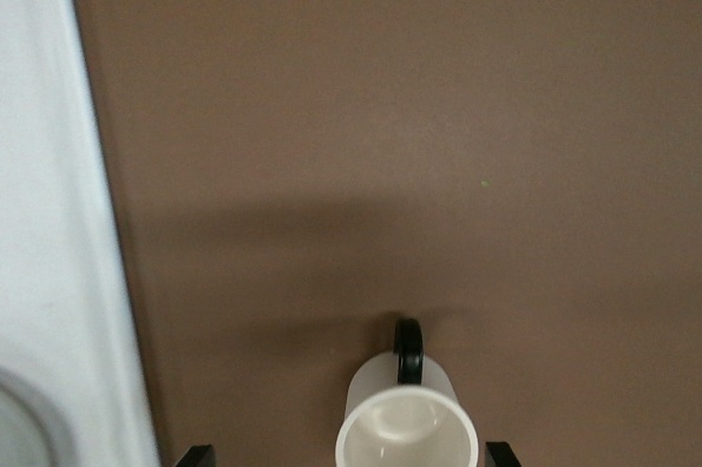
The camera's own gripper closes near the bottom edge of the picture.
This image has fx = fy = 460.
To line up with the cup, the gripper must shift right.
In end-effector coordinates, the vertical delta from the gripper's pointing axis to the cup is ten centimetres down.
Projected onto the approach axis, the distance from the fingertips to the cup comes to twenty-one centimetres.
